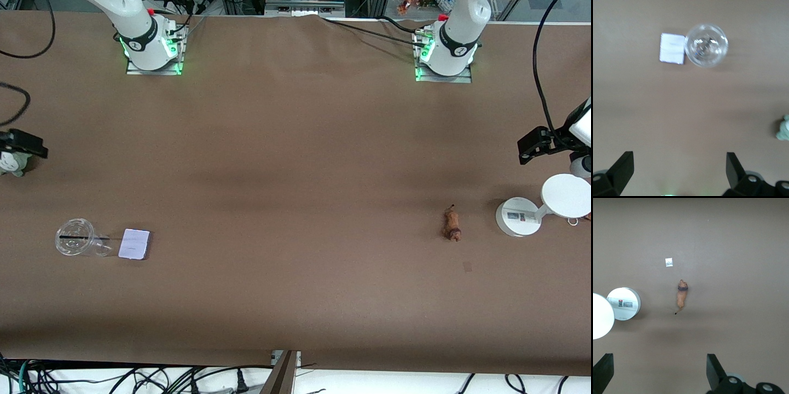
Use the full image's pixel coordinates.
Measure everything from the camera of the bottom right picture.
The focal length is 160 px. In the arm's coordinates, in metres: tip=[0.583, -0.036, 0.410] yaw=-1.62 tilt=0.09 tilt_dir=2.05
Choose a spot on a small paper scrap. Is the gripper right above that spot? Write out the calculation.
Small paper scrap: pixel (668, 261)
Going straight down, the gripper lands at: (676, 299)
Error right in the image ≈ -0.027 m
Error up in the image ≈ 0.135 m
Image right, in the arm's axes = (cos(yaw), sin(yaw)) = (cos(-1.62), sin(-1.62)) = (-0.049, -0.999)
Image up, in the arm's axes = (-sin(yaw), cos(yaw)) = (0.999, -0.049)
Move = error right * image right + error up * image up = -0.027 * (-0.049, -0.999) + 0.135 * (0.999, -0.049) = (0.136, 0.020) m
Goal = tip + move = (0.583, -0.036) + (0.136, 0.020) = (0.719, -0.016) m
Distance to move = sqrt(0.136^2 + 0.020^2) = 0.137 m
Lined up (within 0.02 m)? 0.137 >= 0.02, so no
